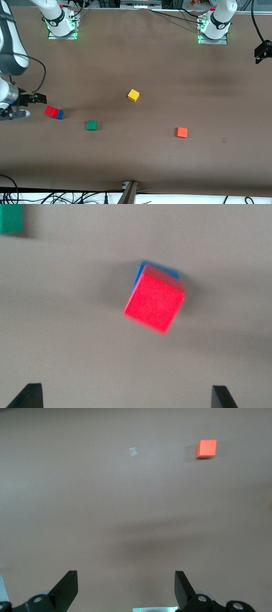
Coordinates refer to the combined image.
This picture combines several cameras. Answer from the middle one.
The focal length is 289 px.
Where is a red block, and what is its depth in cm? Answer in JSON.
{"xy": [155, 300], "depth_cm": 30.2}
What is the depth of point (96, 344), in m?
0.398
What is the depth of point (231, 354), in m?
0.386
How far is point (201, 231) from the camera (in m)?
0.350
